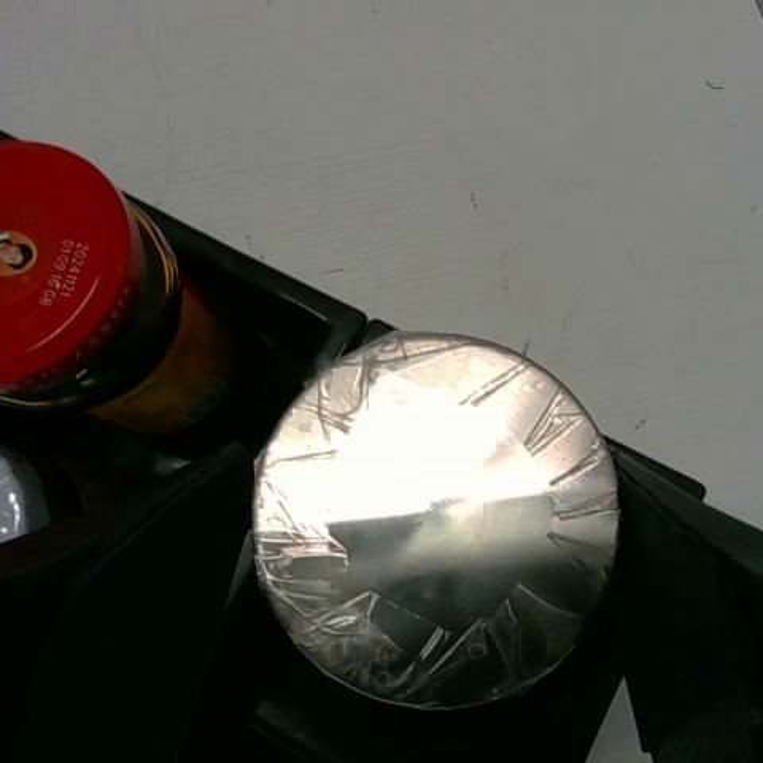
Q: Estimate the distance from the camera to the red-lidded jar at (69, 309). Tell me briefly.
A: About 14.6 cm from the camera.
Q: left or right to line up w/ the red-lidded jar at (69, 309)? Tell me briefly.
A: Should be left.
